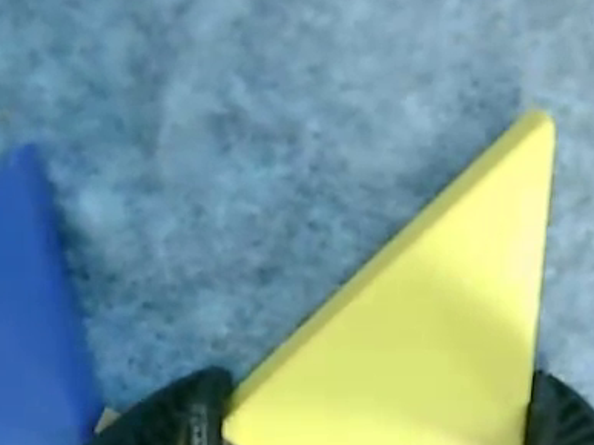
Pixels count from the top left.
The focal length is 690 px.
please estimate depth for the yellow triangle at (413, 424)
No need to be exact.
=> 4 inches
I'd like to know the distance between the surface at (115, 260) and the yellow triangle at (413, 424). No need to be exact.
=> 2 inches
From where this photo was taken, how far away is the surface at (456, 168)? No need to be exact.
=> 4 inches
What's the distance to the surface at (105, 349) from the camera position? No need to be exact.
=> 4 inches
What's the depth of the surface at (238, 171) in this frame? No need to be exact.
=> 4 inches
